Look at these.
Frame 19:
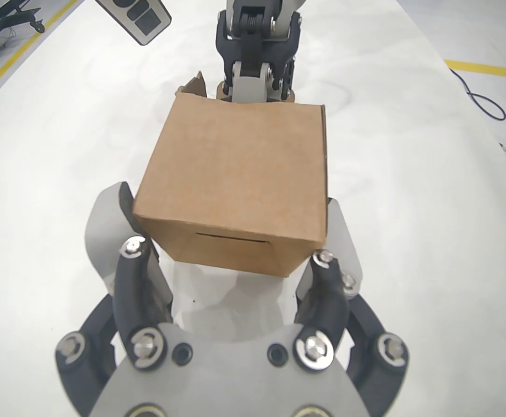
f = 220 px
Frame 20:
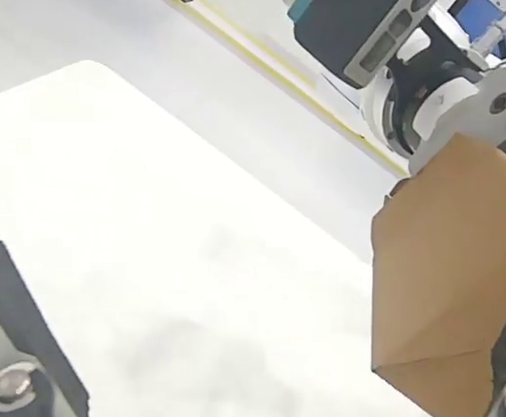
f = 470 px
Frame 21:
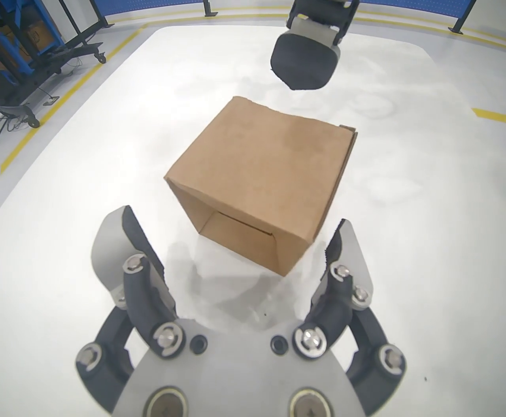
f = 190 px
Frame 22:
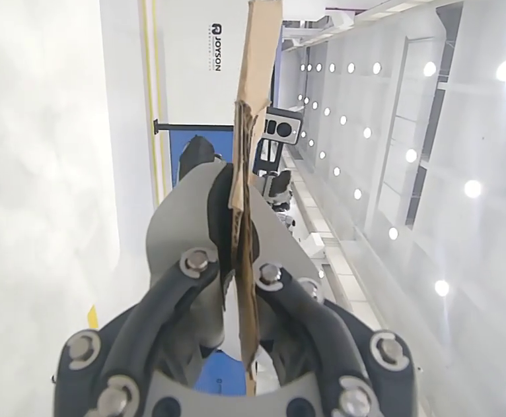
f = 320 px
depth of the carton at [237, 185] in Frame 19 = 3.7 inches
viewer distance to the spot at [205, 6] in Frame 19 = 13.3 inches
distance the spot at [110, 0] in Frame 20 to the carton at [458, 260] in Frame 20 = 103.8 inches
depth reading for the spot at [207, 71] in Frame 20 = 98.0 inches
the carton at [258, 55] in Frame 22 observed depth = 4.5 inches
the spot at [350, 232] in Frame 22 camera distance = 283.3 inches
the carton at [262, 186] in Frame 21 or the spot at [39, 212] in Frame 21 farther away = The spot at [39, 212] in Frame 21
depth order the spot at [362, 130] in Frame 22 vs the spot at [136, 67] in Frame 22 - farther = The spot at [362, 130] in Frame 22
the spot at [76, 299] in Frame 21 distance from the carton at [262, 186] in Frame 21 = 6.8 inches
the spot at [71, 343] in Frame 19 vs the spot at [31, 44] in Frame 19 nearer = The spot at [71, 343] in Frame 19
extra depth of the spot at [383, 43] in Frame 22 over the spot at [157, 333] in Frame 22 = 244.4 inches
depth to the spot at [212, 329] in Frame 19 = 5.5 inches
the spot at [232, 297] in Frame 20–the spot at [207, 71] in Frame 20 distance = 84.9 inches
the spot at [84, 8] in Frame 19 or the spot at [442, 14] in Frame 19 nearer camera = The spot at [84, 8] in Frame 19
